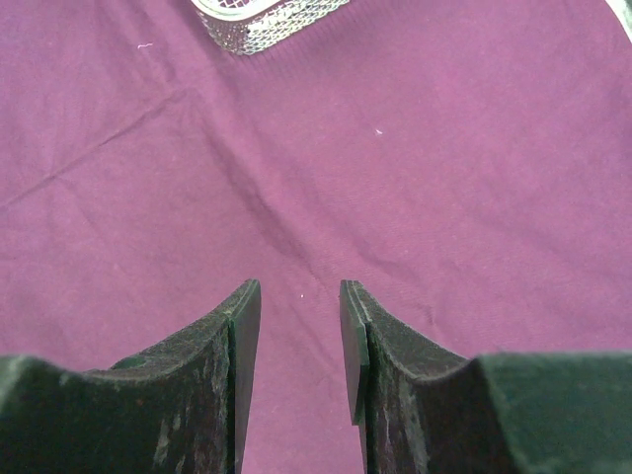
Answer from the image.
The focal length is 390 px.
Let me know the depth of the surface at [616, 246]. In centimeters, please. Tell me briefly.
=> The z-distance from the camera to the surface at [616, 246] is 30 centimeters.
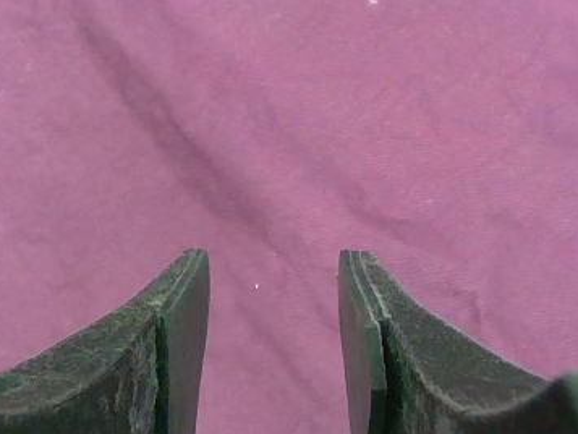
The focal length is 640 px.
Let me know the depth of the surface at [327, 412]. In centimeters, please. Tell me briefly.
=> The z-distance from the camera to the surface at [327, 412] is 28 centimeters.
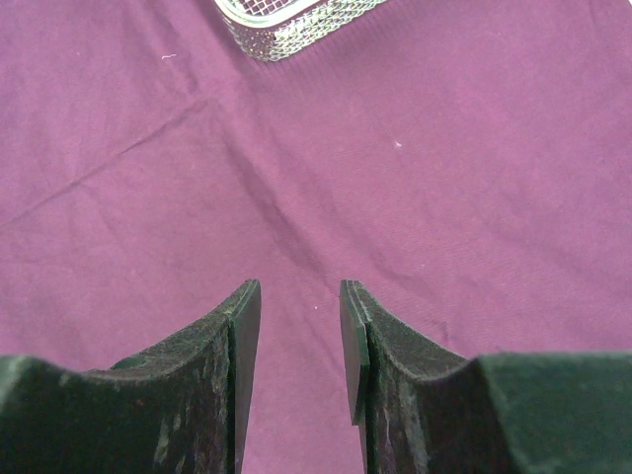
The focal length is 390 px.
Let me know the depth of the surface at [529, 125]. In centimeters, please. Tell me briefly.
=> The z-distance from the camera to the surface at [529, 125] is 28 centimeters.
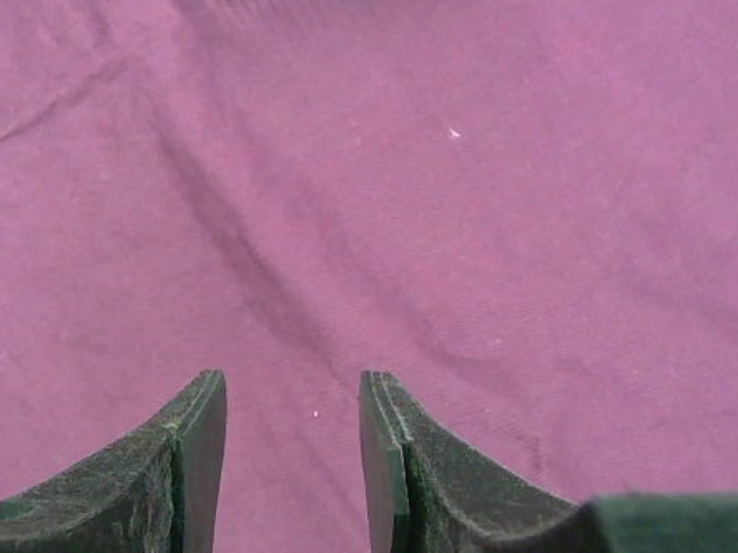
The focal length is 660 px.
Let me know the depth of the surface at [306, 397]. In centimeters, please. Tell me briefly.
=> The z-distance from the camera to the surface at [306, 397] is 27 centimeters.
